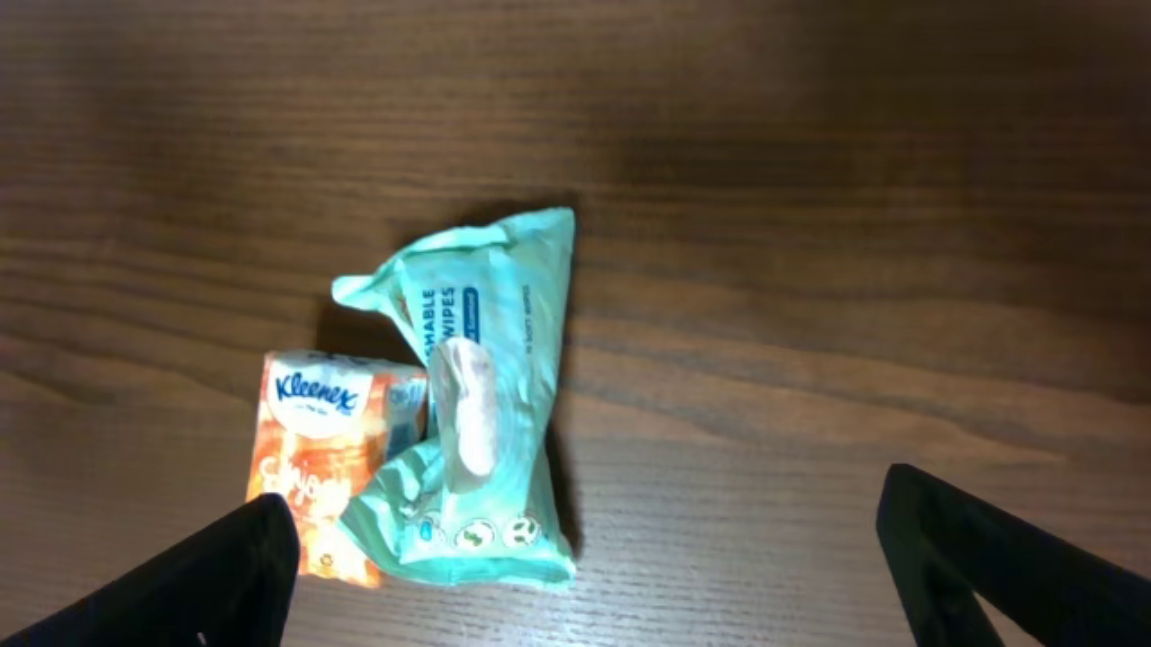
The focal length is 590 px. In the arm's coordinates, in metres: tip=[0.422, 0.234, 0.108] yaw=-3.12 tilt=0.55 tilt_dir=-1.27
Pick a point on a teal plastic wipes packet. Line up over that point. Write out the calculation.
Teal plastic wipes packet: pixel (450, 520)
Where the gripper would land: (623, 450)
Offset right in the image ≈ -0.046 m
Offset up in the image ≈ -0.016 m
Image right, in the arm's axes = (cos(yaw), sin(yaw)) = (cos(-3.12), sin(-3.12)) = (-1.000, -0.022)
Image up, in the arm's axes = (-sin(yaw), cos(yaw)) = (0.022, -1.000)
Move = offset right × image right + offset up × image up = -0.046 × (-1.000, -0.022) + (-0.016) × (0.022, -1.000) = (0.046, 0.017) m
Target = tip + move = (0.422, 0.234) + (0.046, 0.017) = (0.468, 0.251) m
Length of the move = √(0.046² + 0.017²) = 0.049 m
Lined up before the move (within 0.02 m)? 0.049 ≥ 0.02, so no
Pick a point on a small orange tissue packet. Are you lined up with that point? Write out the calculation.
Small orange tissue packet: pixel (342, 403)
Where the gripper would land: (623, 450)
Offset right in the image ≈ -0.089 m
Offset up in the image ≈ 0.016 m
Image right, in the arm's axes = (cos(yaw), sin(yaw)) = (cos(-3.12), sin(-3.12)) = (-1.000, -0.022)
Image up, in the arm's axes = (-sin(yaw), cos(yaw)) = (0.022, -1.000)
Move = offset right × image right + offset up × image up = -0.089 × (-1.000, -0.022) + 0.016 × (0.022, -1.000) = (0.089, -0.014) m
Target = tip + move = (0.422, 0.234) + (0.089, -0.014) = (0.511, 0.220) m
Length of the move = √(0.089² + (-0.014)²) = 0.090 m
Lined up (within 0.02 m)? 0.090 ≥ 0.02, so no
